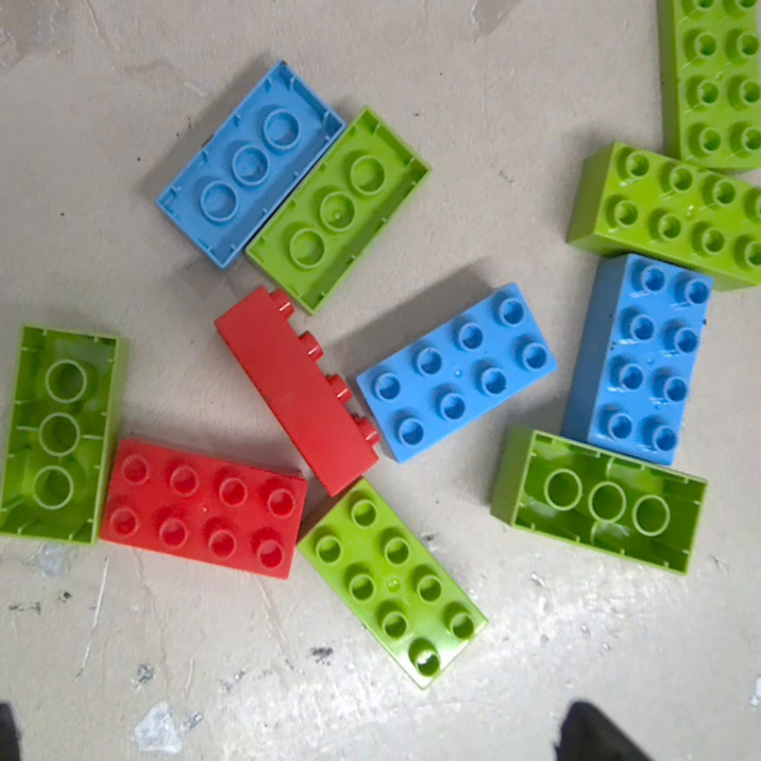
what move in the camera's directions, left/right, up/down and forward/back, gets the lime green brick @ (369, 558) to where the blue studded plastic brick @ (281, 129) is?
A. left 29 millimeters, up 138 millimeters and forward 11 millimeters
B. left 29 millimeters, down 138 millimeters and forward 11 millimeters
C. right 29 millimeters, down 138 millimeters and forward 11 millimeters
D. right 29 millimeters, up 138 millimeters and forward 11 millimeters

A.

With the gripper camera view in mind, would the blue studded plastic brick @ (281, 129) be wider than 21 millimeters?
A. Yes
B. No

A.

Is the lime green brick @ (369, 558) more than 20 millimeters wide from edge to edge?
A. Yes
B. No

A.

